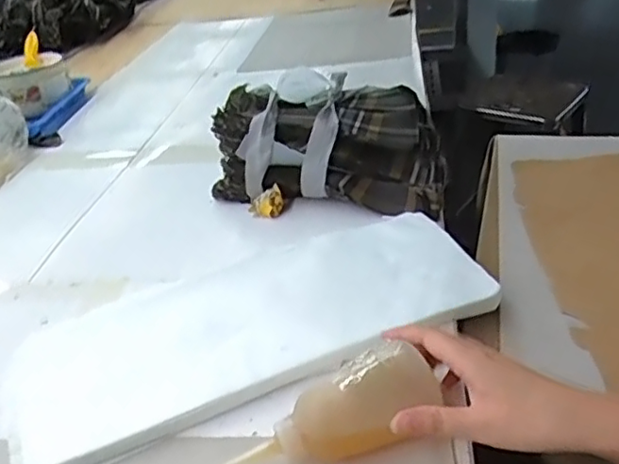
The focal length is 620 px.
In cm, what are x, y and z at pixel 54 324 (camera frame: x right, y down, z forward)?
(-25.3, 9.2, 61.8)

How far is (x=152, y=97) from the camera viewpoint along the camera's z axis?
118.9 centimetres

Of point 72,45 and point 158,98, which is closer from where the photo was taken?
point 158,98

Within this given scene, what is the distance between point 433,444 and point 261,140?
43.2 cm

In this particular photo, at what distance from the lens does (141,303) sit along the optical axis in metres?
0.633

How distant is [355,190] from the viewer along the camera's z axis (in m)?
0.734

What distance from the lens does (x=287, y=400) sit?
49.4 centimetres

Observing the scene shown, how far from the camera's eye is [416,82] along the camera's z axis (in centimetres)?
101.4

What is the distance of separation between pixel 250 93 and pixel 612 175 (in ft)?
1.519

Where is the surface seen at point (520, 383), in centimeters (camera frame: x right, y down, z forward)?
(13.6, 9.7, 40.1)

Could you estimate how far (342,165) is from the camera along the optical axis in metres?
0.733

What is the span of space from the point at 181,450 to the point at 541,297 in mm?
359

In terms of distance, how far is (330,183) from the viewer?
722 millimetres

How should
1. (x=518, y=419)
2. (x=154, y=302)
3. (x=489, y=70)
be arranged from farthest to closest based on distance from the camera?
1. (x=489, y=70)
2. (x=154, y=302)
3. (x=518, y=419)

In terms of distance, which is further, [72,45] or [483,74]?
[483,74]

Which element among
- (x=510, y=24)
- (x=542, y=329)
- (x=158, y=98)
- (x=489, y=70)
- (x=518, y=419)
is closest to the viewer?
(x=518, y=419)

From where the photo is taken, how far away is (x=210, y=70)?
1.261 m

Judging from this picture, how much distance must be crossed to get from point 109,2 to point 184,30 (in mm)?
197

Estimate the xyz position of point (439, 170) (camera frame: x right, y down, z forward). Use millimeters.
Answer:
(152, -72, 731)

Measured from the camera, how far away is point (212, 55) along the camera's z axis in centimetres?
133.2

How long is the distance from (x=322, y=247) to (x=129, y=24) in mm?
1294

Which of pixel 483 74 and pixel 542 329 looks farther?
pixel 483 74

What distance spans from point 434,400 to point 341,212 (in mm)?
322
